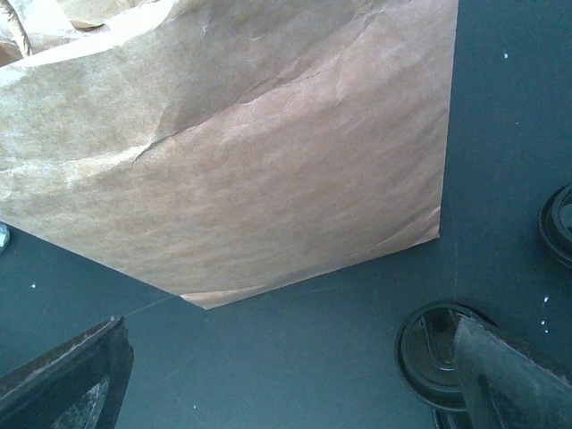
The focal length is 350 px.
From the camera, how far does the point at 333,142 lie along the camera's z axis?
0.182m

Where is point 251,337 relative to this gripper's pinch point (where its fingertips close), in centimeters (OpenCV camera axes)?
(-3.4, 9.2, 26.3)

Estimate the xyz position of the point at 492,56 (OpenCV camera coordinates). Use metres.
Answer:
(0.266, -0.201, 0.438)

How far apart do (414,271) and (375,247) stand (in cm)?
5.5

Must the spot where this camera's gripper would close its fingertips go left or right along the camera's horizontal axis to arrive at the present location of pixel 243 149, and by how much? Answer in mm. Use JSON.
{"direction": "left", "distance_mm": 21}

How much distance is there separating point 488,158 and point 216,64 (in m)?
0.349

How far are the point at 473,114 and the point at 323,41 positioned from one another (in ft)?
1.116

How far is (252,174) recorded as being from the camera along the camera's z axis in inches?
7.10

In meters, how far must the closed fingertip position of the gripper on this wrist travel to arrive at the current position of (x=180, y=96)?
0.095

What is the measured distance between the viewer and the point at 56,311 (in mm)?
454

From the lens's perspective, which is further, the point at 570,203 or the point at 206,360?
the point at 206,360

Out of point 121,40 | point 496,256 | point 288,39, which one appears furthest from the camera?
point 496,256

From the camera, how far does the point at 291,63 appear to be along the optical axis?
14.0 cm

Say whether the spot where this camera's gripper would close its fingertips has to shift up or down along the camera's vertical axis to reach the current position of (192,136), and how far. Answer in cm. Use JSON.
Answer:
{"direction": "up", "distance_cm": 6.7}

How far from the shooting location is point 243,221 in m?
0.217

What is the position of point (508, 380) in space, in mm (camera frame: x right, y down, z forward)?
(47, 34, 71)

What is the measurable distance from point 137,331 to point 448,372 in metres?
0.325

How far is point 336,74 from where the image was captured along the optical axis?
6.01 inches

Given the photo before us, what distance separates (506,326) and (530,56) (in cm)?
33.2

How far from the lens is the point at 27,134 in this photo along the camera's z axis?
0.133 m

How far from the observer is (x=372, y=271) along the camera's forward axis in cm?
35.3

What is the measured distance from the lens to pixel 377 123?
0.605 feet

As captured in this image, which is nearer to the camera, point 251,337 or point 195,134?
point 195,134

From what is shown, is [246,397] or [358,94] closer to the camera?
[358,94]

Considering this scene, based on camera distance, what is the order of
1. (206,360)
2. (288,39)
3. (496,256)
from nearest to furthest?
(288,39), (496,256), (206,360)

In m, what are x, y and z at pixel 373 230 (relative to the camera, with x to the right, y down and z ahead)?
(0.073, 0.012, 0.282)

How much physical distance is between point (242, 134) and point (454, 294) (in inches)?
10.37
